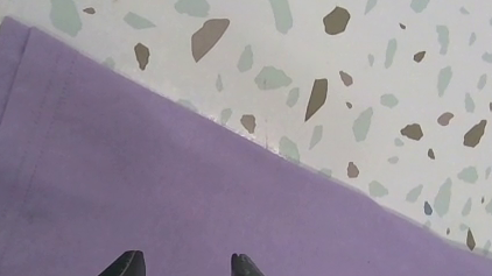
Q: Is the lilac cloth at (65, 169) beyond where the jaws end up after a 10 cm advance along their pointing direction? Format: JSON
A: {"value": false}
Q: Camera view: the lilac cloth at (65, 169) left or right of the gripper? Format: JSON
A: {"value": "left"}
